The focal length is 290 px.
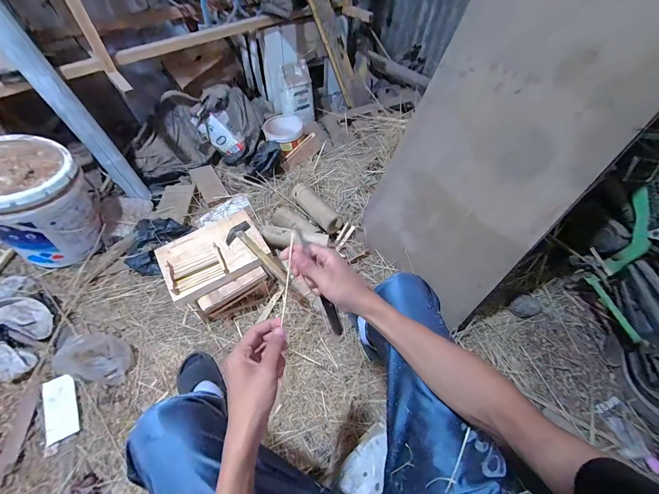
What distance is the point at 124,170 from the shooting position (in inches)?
41.42

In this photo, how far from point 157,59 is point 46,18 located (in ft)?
1.203

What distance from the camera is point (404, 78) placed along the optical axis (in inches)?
67.40

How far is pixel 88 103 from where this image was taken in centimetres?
115.4

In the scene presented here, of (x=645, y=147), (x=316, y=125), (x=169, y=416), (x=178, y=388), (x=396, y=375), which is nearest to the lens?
(x=169, y=416)

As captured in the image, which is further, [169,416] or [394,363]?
[394,363]

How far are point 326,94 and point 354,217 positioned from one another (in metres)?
0.854

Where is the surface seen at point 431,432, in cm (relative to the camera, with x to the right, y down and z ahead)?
(14.9, 27.1, 41.6)

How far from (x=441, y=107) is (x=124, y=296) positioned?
1150 mm

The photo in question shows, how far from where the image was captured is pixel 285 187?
1.162 metres

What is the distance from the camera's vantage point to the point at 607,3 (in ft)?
1.651

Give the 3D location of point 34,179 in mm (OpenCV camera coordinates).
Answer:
(-831, -190, 804)

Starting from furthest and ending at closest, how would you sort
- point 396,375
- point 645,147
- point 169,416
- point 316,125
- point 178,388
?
point 316,125
point 645,147
point 178,388
point 396,375
point 169,416

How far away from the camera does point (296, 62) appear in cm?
131.4

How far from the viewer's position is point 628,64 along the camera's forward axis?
0.524 metres

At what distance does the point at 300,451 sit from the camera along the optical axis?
2.352ft

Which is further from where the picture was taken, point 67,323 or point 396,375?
point 67,323

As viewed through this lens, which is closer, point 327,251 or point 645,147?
point 327,251

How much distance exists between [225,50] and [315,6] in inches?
17.98

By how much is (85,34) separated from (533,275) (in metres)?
1.656

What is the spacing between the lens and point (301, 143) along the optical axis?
4.058 ft

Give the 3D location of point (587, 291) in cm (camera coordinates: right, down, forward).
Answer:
(95.4, 16.3, 105.6)

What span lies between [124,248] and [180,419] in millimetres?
867
